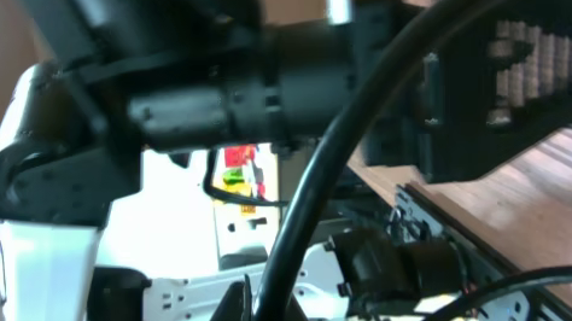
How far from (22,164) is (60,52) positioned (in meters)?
0.056

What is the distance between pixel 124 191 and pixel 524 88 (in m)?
0.172

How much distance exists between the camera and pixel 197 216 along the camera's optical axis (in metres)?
2.605

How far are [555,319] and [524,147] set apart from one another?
0.285m

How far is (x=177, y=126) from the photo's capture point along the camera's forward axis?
18.0 cm

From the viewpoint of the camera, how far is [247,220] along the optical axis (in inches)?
97.52

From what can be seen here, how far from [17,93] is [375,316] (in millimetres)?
347

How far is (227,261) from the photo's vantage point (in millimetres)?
2560

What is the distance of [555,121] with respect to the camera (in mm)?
131

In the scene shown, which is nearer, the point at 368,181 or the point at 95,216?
the point at 95,216

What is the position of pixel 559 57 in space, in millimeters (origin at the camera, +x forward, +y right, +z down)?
(128, 86, -33)

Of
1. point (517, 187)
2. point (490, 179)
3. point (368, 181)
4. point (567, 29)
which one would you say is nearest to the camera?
point (567, 29)

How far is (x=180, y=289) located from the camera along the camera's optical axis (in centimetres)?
37.5

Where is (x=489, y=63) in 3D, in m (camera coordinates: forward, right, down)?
(0.124, 0.063, -0.030)

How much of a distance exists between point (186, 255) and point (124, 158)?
104.29 inches

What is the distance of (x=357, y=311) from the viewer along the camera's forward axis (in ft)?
1.225

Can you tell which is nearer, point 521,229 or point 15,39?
point 521,229

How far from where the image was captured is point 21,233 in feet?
0.678

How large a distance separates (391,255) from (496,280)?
0.324 feet

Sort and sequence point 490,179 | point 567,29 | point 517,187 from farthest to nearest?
point 490,179
point 517,187
point 567,29

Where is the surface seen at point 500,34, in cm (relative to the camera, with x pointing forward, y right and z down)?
(12.3, 6.6, -3.9)

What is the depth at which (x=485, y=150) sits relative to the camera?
0.428 ft

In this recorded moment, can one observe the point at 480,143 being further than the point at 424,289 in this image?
No
